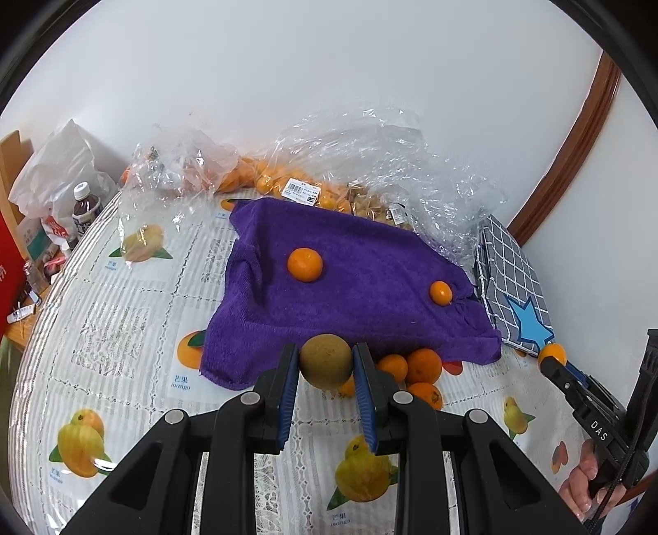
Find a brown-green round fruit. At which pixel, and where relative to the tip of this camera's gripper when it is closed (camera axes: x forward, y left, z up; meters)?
(326, 360), offset (-0.019, -0.001, 0.001)

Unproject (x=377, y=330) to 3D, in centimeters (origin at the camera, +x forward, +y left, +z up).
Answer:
(28.0, -6.0, -5.0)

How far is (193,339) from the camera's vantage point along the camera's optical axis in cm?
20.6

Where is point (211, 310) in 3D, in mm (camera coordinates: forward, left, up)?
(235, 113, -24)

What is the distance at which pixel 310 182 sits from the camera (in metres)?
0.40

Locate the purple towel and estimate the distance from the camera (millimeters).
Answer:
(350, 288), 311 millimeters

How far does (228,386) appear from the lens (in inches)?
7.14

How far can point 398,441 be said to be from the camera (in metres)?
0.07

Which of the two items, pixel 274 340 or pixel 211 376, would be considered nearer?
pixel 211 376

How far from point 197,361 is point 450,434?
200mm

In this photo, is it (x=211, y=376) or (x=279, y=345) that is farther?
(x=279, y=345)

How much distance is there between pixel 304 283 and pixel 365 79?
0.38 meters

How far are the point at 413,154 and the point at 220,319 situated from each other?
16.53 inches

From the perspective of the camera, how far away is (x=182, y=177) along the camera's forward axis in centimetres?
28.6

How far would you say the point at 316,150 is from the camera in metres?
0.41

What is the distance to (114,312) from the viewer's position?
0.19 metres

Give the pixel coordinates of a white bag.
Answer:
[58,173]

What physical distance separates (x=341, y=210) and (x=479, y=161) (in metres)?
0.38

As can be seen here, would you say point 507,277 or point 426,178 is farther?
point 507,277

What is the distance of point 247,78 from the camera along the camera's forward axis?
12.34 inches
